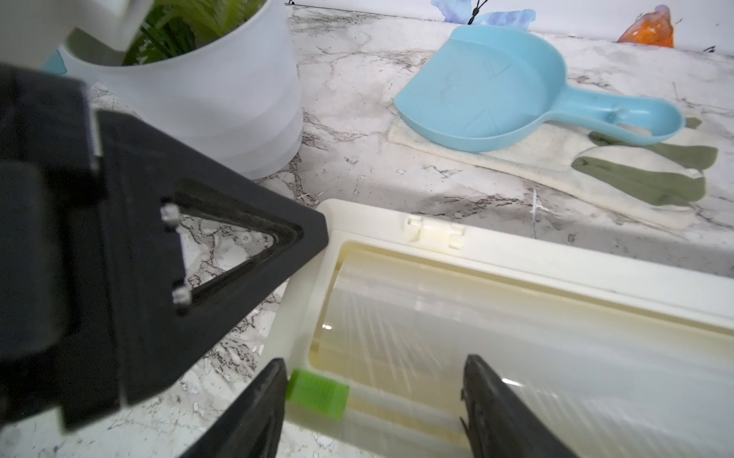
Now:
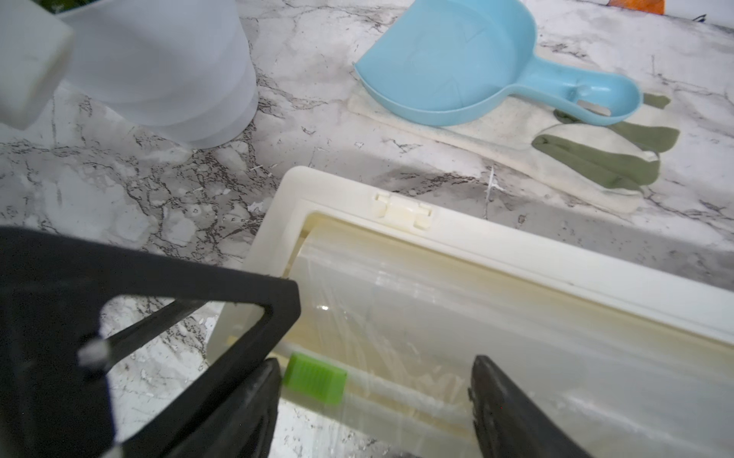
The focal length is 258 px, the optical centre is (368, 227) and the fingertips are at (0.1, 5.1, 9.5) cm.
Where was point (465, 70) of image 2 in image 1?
[498, 101]
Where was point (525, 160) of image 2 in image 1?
[569, 181]
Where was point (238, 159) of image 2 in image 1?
[285, 188]
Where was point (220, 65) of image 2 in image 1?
[278, 103]
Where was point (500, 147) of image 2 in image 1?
[542, 170]
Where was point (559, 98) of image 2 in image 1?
[598, 121]
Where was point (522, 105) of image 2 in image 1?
[557, 130]
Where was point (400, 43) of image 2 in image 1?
[433, 80]
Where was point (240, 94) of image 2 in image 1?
[291, 130]
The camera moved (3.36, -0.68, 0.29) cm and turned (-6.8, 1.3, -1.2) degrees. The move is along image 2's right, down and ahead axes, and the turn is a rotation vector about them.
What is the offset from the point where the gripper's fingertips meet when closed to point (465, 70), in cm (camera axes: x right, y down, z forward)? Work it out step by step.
Same point in image 1: (498, 101)
Lens distortion: small
Corrected for the turn = (498, 101) rotated by (6.8, -1.3, 1.2) degrees = (502, 65)
Disparity in x = 502 - 465 = 37 px
Pixels from centre = 502 - 368 = 134 px
Depth = (focal length × move right - pixels from centre × move ahead) / disparity = (258 × 3.36 - 134 × 0.29) / 37 = (866.88 - 38.86) / 37 = 828.02 / 37 = 22.4 cm
Right of the camera ≈ 8.5 cm
Down from the camera ≈ -12.8 cm
From the fingertips = (right, down, depth) - fingertips = (8.5, -12.8, 22.4) - (0.1, 5.1, 9.5) = (8.4, -17.9, 12.9) cm
Between the fingers? no
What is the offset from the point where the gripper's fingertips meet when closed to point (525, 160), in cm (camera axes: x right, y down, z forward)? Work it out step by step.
Same point in image 1: (569, 181)
Lens distortion: small
Corrected for the turn = (569, 181) rotated by (6.8, -1.3, 1.2) degrees = (566, 154)
Disparity in x = 566 - 525 = 41 px
Pixels from centre = 566 - 368 = 198 px
Depth = (focal length × move right - pixels from centre × move ahead) / disparity = (258 × 3.36 - 198 × 0.29) / 41 = (866.88 - 57.42) / 41 = 809.46 / 41 = 19.7 cm
Right of the camera ≈ 12.0 cm
Down from the camera ≈ -4.8 cm
From the fingertips = (right, down, depth) - fingertips = (12.0, -4.8, 19.7) - (0.1, 5.1, 9.5) = (11.9, -9.9, 10.2) cm
Between the fingers? no
